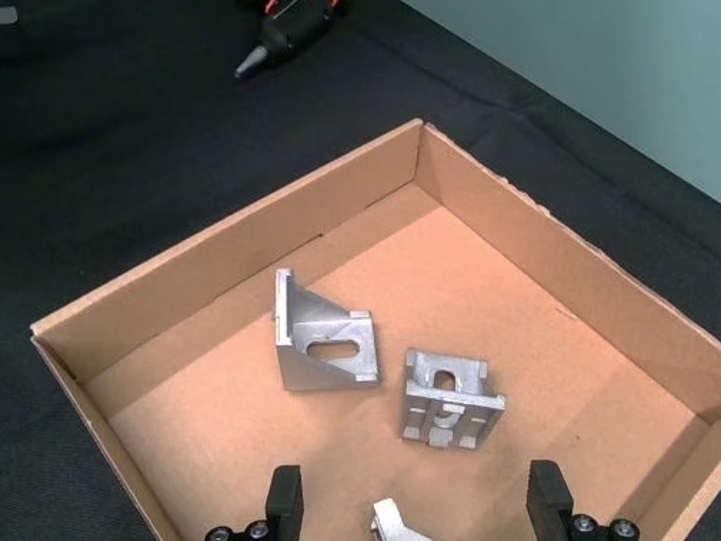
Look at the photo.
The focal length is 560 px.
Between the spot at <533, 291> and the box floor at <234, 381>, what's the distance? -> 150 mm
Between the spot at <464, 458> and the spot at <214, 273>, what's the distance? -> 134 mm
Between the spot at <197, 33> and the spot at <379, 411>, what's the distance? -> 298 mm
Between the spot at <431, 476> and the spot at <603, 441>, what's the distance? -> 77 mm
